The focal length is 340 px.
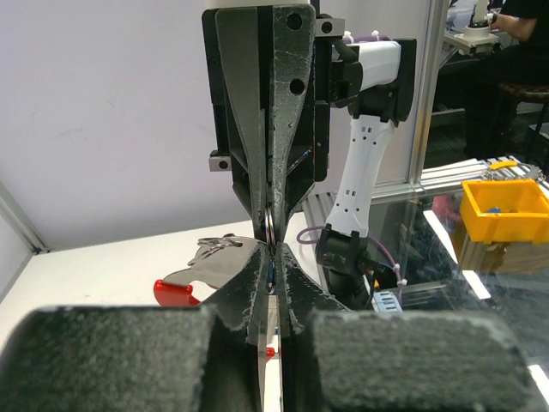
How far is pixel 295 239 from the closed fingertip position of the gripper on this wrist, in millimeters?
622

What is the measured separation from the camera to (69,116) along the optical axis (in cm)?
69.5

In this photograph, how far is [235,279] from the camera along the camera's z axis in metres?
0.100

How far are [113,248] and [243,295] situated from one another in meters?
0.840

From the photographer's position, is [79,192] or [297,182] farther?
[79,192]

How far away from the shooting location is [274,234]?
5.84 inches

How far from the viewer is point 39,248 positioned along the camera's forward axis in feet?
2.957

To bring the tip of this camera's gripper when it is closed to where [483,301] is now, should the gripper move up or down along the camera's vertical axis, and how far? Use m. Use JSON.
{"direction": "down", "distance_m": 0.143}

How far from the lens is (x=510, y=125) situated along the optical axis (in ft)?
5.780

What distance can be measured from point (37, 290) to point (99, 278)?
144mm

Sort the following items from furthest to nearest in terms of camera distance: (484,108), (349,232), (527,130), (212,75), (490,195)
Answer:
(527,130) > (484,108) > (490,195) > (349,232) > (212,75)

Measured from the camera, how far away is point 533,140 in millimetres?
2061

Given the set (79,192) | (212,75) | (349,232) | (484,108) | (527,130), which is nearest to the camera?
(212,75)

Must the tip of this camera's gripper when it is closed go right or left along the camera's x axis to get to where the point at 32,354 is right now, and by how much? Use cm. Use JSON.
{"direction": "left", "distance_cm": 2.3}

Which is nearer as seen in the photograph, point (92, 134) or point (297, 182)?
point (297, 182)

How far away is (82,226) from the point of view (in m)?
0.882

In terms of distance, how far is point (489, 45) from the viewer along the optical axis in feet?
5.449

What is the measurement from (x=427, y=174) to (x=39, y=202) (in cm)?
99.7

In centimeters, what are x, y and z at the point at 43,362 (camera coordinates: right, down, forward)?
(-2.1, 1.4, 3.1)

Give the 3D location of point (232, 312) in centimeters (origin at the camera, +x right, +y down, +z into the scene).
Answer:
(-1.0, 2.3, 7.7)

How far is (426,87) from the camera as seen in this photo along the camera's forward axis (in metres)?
0.717

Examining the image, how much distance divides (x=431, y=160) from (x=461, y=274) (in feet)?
5.317

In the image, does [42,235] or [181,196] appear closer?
[181,196]

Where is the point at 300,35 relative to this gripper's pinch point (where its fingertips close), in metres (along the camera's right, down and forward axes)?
(0.013, -0.104, 0.016)

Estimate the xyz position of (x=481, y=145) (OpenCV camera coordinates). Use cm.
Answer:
(120.0, -37.1, 193.2)

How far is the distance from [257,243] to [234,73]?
0.087 m

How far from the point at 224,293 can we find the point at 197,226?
83.3 cm
